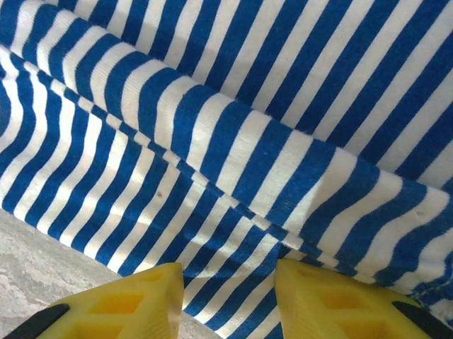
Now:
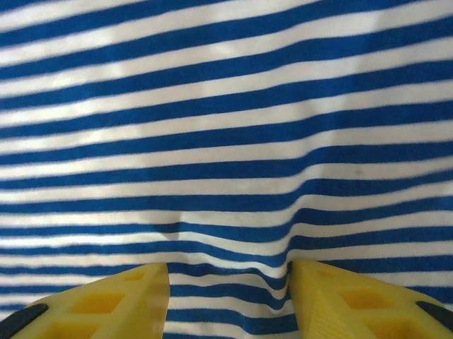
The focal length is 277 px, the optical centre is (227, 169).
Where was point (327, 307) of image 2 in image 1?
on the gripper
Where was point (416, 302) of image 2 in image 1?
on the gripper
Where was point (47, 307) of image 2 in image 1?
on the gripper
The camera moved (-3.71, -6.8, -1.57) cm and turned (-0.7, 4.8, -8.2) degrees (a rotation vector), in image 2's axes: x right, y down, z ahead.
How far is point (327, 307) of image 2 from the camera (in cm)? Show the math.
Match in image 1: it moves with the camera, so can't triangulate
Depth by eye ~ 6.3 cm
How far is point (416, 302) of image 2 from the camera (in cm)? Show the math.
Match in image 1: it moves with the camera, so can't triangulate
Depth by eye ~ 6.2 cm
